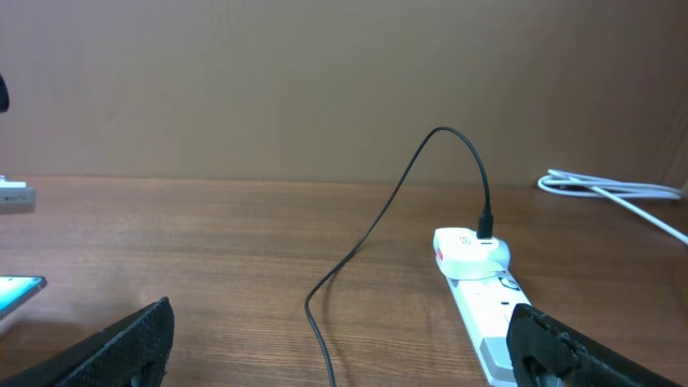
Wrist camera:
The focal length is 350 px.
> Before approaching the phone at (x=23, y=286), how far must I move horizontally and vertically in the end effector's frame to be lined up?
Left 11.4 in / down 5.4 in.
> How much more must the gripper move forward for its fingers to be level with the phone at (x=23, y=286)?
6.9 in.
